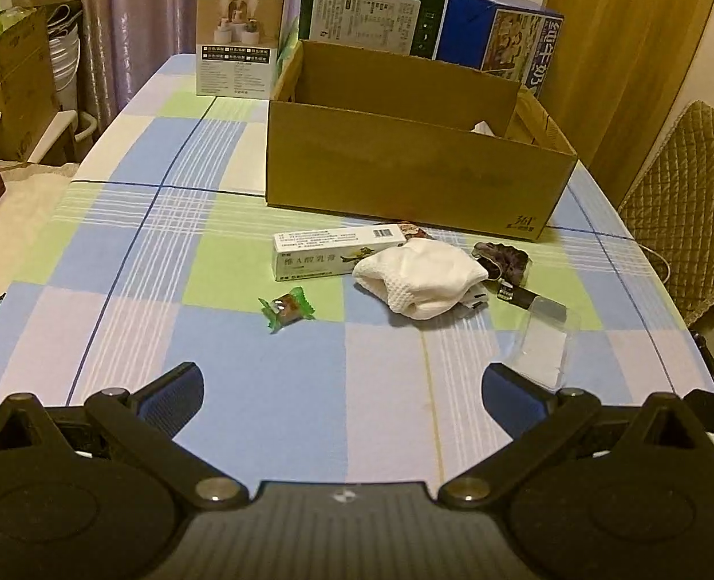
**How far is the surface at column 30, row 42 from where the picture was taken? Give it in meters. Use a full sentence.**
Looking through the camera, the surface at column 30, row 42 is about 0.831 meters away.

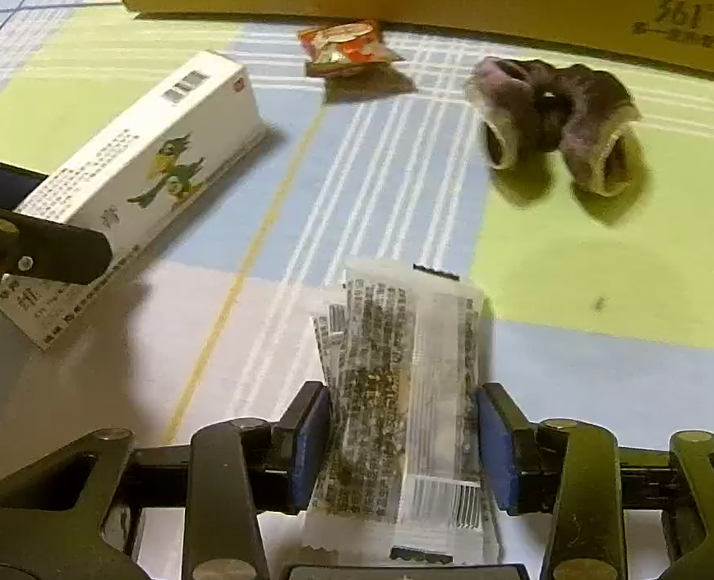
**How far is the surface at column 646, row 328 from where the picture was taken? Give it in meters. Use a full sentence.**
Looking through the camera, the surface at column 646, row 328 is about 0.179 meters away.

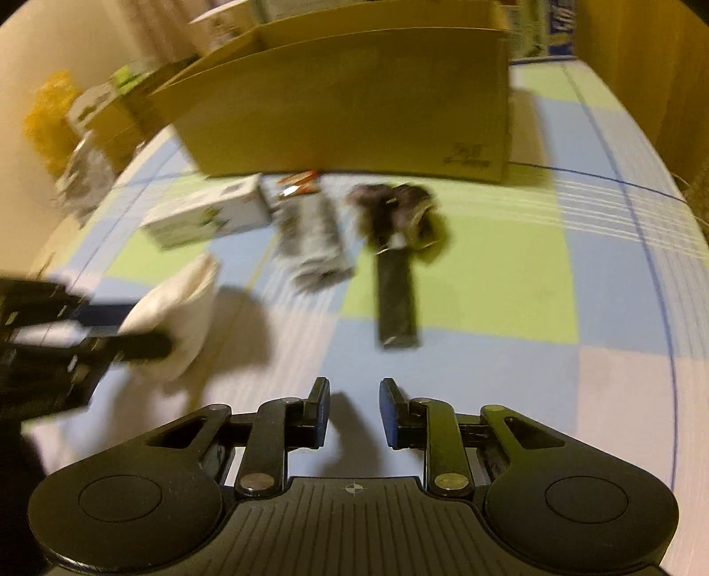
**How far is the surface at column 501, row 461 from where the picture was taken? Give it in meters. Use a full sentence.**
Looking through the camera, the surface at column 501, row 461 is about 0.066 meters away.

